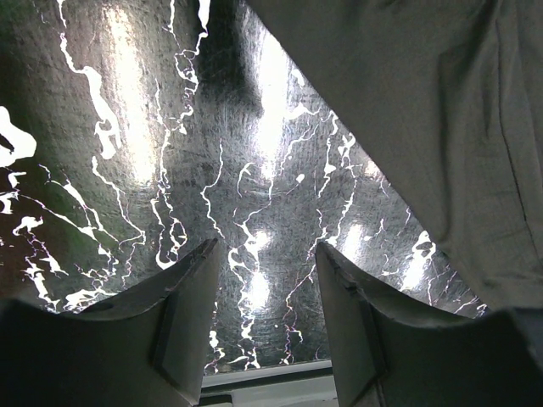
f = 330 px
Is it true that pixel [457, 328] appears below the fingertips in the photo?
yes
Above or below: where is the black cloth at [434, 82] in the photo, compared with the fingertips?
above
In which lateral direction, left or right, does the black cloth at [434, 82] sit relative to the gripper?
right
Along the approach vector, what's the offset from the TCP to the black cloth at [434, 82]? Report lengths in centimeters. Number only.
10.9
